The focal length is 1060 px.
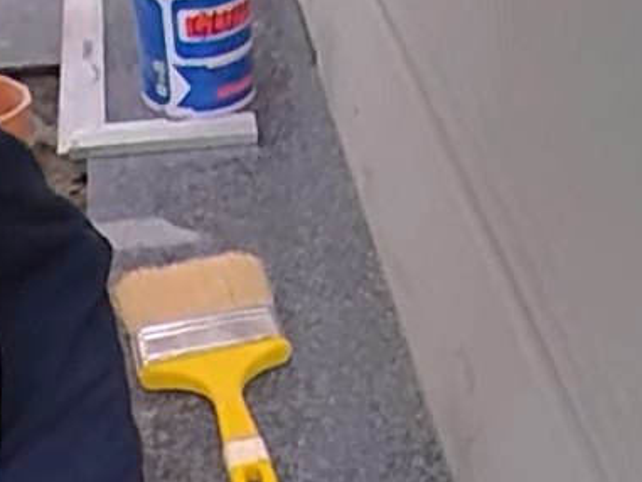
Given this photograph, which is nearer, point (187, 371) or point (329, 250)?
point (187, 371)

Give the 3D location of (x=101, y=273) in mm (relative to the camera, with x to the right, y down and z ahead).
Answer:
(-70, 11, 337)

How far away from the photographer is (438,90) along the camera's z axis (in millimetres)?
566

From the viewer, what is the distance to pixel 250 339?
0.668 metres

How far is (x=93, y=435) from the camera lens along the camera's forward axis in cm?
33.9

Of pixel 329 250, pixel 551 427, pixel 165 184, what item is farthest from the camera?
pixel 165 184

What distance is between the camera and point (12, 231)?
0.323 m

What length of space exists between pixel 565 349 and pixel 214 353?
0.281 meters

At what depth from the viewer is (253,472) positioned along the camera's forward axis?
591mm

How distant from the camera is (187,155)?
2.887 ft

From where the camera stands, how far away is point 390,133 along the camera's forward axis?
0.706 metres

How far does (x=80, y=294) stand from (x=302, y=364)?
1.221 feet

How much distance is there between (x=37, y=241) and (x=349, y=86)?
52.8cm

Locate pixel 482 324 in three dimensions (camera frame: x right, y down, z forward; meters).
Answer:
(0.082, 0.042, 0.531)

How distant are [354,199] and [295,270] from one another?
10.3 centimetres

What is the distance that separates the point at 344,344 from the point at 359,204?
154 mm

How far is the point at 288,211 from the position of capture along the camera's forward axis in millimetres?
825

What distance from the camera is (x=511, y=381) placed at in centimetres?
50.0

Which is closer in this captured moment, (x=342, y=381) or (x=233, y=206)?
(x=342, y=381)

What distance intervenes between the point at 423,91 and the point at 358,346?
7.19 inches

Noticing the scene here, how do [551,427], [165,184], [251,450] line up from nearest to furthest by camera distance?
[551,427], [251,450], [165,184]

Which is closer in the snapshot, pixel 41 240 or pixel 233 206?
pixel 41 240

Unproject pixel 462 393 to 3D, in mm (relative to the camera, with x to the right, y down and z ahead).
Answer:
(78, 84, 578)
